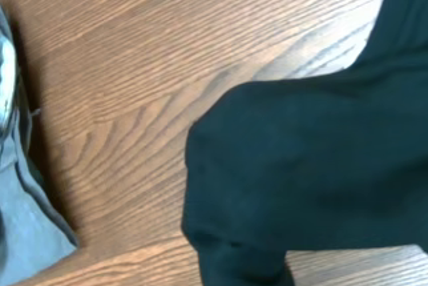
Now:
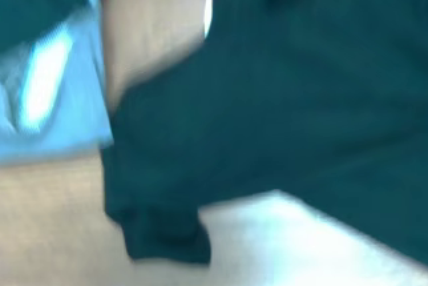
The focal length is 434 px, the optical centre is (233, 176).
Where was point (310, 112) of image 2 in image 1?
[271, 163]
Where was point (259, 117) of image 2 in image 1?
[218, 183]
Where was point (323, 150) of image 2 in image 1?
[297, 202]
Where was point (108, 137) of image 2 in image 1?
[70, 249]
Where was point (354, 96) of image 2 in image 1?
[315, 131]
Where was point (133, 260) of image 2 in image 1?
out of view
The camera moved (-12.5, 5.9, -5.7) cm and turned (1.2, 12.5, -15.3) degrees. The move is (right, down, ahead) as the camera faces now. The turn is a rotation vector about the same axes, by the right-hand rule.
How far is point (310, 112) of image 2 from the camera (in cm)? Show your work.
In image 1: (271, 163)
Lens distortion: small
Without the rotation = (271, 163) rotated by (-1.2, -12.5, 15.3) degrees = (178, 170)
Disparity in x = 178 − 310 = -132 px
Pixels from centre = 178 − 233 = -55 px
Depth = (focal length × move right − pixels from centre × move ahead) ÷ disparity = (434 × (-12.5) − (-55) × (-5.7)) ÷ (-132) = (-5425 − 313.5) ÷ (-132) = -5738.5 ÷ (-132) = 43.5 cm
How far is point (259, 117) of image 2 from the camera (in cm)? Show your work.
In image 1: (218, 183)
Lens distortion: small
Without the rotation = (218, 183) rotated by (-1.2, -12.5, 15.3) degrees = (119, 175)
Disparity in x = 119 − 259 = -140 px
Pixels from centre = 119 − 233 = -114 px
Depth = (focal length × move right − pixels from centre × move ahead) ÷ disparity = (434 × (-12.5) − (-114) × (-5.7)) ÷ (-140) = (-5425 − 649.8) ÷ (-140) = -6074.8 ÷ (-140) = 43.4 cm
